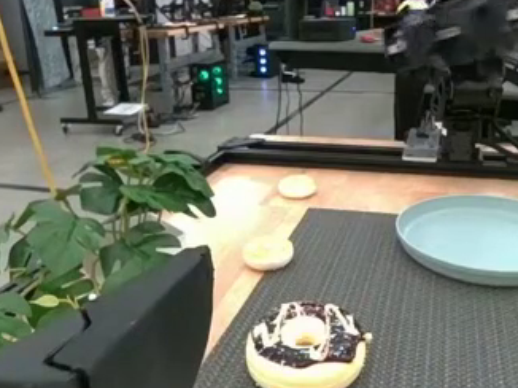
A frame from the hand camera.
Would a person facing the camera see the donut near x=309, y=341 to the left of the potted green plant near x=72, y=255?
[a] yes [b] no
a
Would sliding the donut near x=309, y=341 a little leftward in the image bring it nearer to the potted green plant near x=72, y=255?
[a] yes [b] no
a
